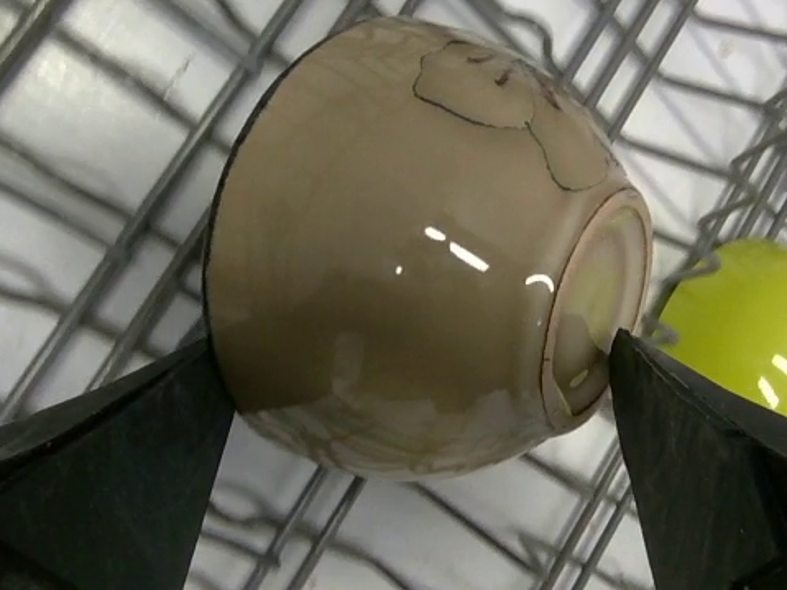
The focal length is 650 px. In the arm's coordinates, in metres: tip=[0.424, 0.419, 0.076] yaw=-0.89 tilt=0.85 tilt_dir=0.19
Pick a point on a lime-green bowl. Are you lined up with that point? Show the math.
Lime-green bowl: at (777, 327)
Where the gripper would land, going straight down: (421, 348)
Offset right in the image ≈ 0.147 m
Offset up in the image ≈ -0.015 m (as if seen from straight overhead; perspective puts the point's pixel above the landing spot)
Image right, in the arm's axes = (cos(yaw), sin(yaw)) = (cos(-0.89), sin(-0.89)) = (0.629, -0.777)
Image up, in the arm's axes = (-sin(yaw), cos(yaw)) = (0.777, 0.629)
Move = offset right × image right + offset up × image up = 0.147 × (0.629, -0.777) + (-0.015) × (0.777, 0.629) = (0.081, -0.124) m
New position = tip + move = (0.424, 0.419) + (0.081, -0.124) = (0.505, 0.295) m
Distance to move = √(0.081² + (-0.124)²) = 0.148 m
Lined up (within 0.02 m)? 0.148 ≥ 0.02, so no
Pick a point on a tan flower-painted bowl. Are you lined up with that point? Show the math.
Tan flower-painted bowl: at (429, 253)
Where the gripper would land, going straight down: (421, 348)
Offset right in the image ≈ -0.015 m
Offset up in the image ≈ 0.026 m
Image right, in the arm's axes = (cos(yaw), sin(yaw)) = (cos(-0.89), sin(-0.89)) = (0.629, -0.777)
Image up, in the arm's axes = (-sin(yaw), cos(yaw)) = (0.777, 0.629)
Move = offset right × image right + offset up × image up = -0.015 × (0.629, -0.777) + 0.026 × (0.777, 0.629) = (0.011, 0.028) m
New position = tip + move = (0.424, 0.419) + (0.011, 0.028) = (0.435, 0.447) m
Distance to move = √(0.011² + 0.028²) = 0.030 m
Lined up (within 0.02 m)? 0.030 ≥ 0.02, so no
